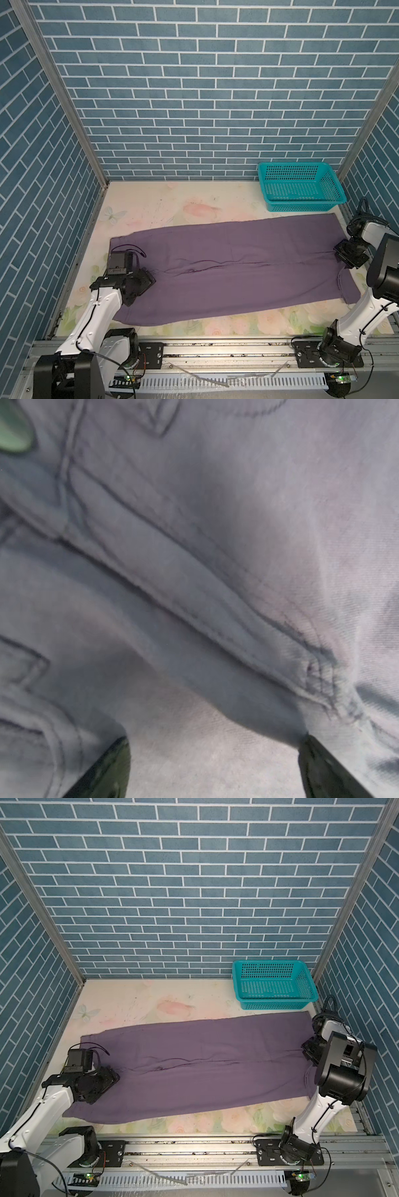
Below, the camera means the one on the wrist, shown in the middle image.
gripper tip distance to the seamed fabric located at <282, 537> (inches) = 3.4
